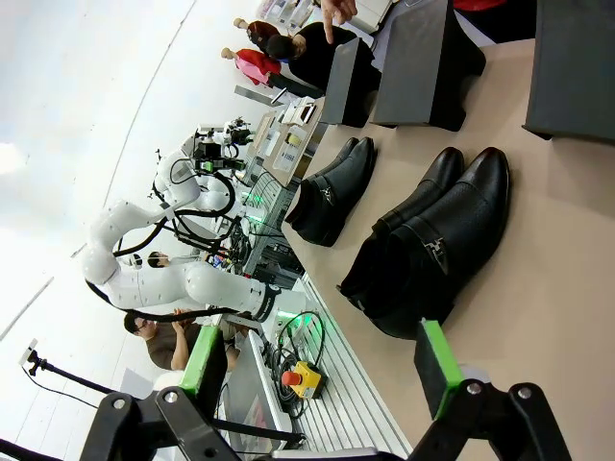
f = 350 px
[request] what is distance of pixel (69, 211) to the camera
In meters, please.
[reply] 3.84
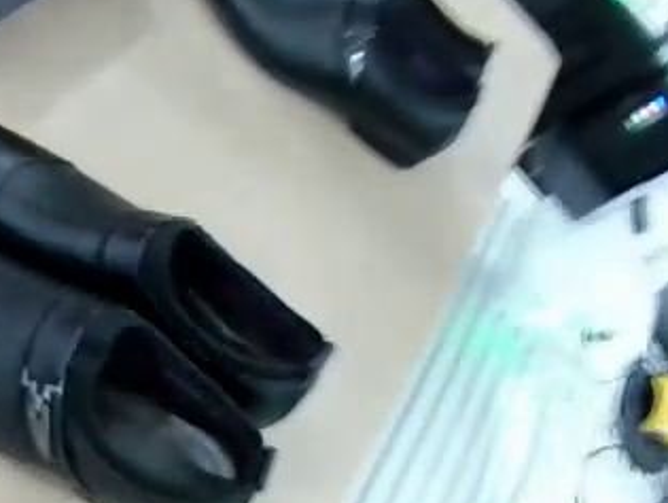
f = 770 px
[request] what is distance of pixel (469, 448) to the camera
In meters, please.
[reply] 0.79
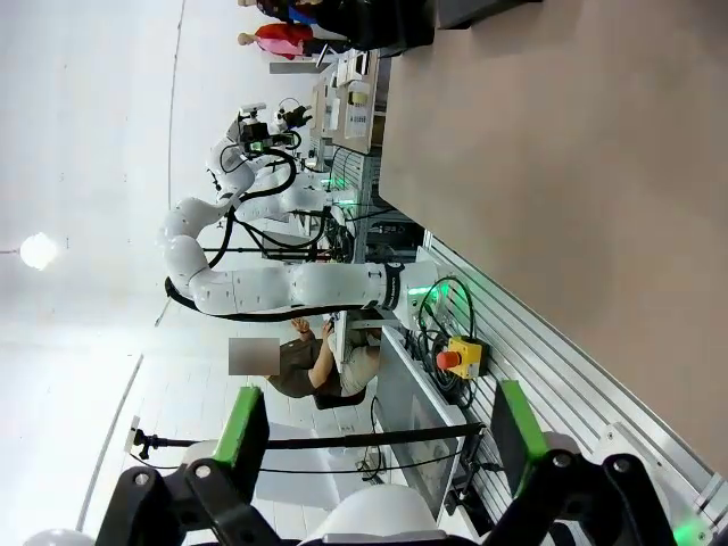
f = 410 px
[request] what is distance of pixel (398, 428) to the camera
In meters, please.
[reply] 1.21
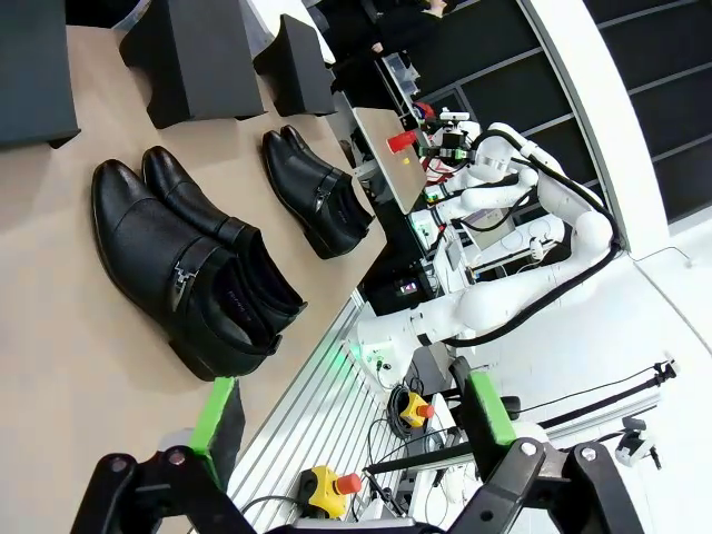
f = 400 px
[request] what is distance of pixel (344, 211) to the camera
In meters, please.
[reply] 0.77
